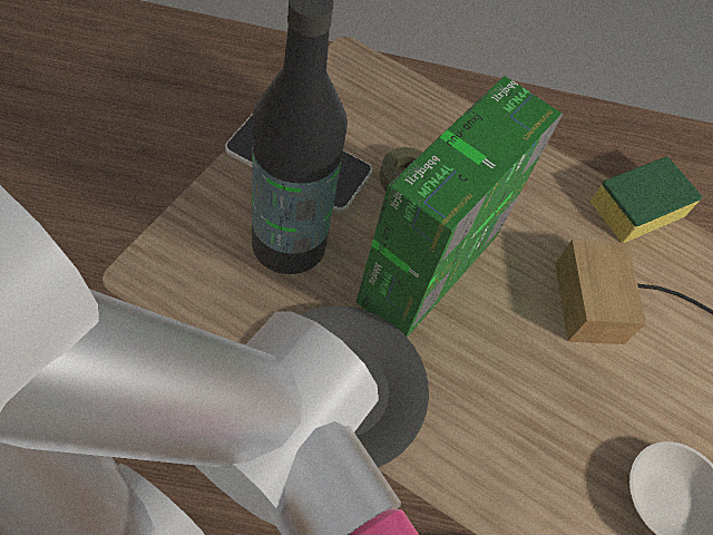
- range to the bottle near (298,147): 56.1 centimeters.
- the point at (342,130) depth: 57.7 centimeters.
- the sponge near (645,198)–the bottle near (298,147) distance: 41.9 centimeters.
- the sponge near (645,198) range from camera: 78.2 centimeters.
- the bowl near (673,489) z distance from camera: 65.8 centimeters.
